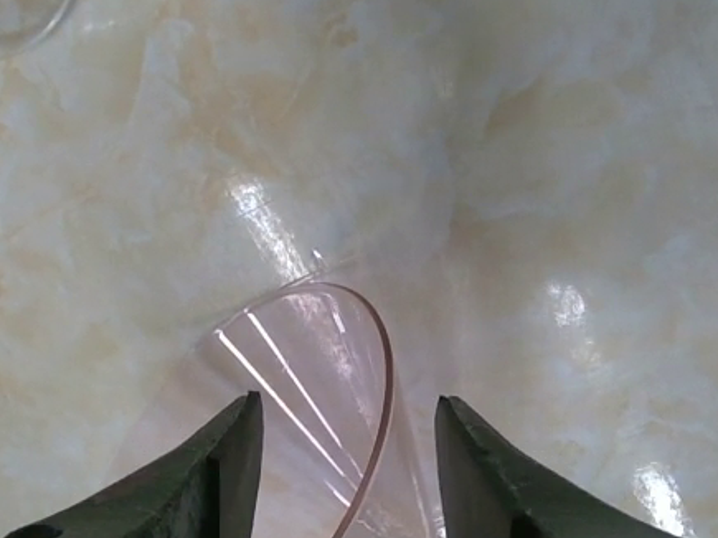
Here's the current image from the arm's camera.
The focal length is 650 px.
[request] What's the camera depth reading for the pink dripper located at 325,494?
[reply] Approximately 23.6 cm.
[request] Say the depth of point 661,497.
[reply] Approximately 19.4 cm.
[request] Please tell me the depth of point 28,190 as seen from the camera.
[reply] Approximately 22.5 cm.
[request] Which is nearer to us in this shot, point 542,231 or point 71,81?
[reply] Point 542,231.
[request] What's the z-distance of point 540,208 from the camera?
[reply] Approximately 17.3 cm.
